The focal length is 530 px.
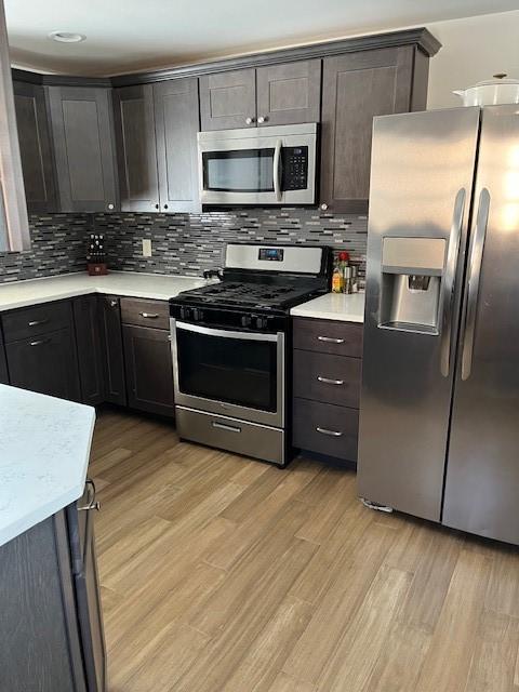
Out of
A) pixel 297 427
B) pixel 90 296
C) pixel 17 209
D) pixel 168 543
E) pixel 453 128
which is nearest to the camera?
pixel 17 209

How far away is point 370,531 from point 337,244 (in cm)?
163

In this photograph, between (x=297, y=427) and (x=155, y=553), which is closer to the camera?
(x=155, y=553)

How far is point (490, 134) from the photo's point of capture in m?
1.91

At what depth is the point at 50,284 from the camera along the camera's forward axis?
3561mm

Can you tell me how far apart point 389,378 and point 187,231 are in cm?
199

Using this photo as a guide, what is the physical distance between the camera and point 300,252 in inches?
127

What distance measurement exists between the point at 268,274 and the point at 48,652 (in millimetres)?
2534

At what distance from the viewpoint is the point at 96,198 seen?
357 cm

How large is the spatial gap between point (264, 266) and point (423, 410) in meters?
1.48

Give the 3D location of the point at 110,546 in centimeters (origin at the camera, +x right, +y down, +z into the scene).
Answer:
(-65, 87, 232)

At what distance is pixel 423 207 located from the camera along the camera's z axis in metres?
2.09

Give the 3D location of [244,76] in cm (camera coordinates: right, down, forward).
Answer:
(-8, -148, 293)

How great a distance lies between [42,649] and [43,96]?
3274 millimetres

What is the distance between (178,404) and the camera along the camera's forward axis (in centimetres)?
322

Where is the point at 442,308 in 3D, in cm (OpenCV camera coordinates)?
(73, -15, 212)

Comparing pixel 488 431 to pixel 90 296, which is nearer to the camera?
pixel 488 431

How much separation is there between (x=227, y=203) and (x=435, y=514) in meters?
1.99

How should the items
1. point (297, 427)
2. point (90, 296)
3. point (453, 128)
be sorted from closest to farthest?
1. point (453, 128)
2. point (297, 427)
3. point (90, 296)

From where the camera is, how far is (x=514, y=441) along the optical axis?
6.93ft

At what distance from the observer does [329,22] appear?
9.01ft

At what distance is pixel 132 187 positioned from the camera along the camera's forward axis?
11.6ft
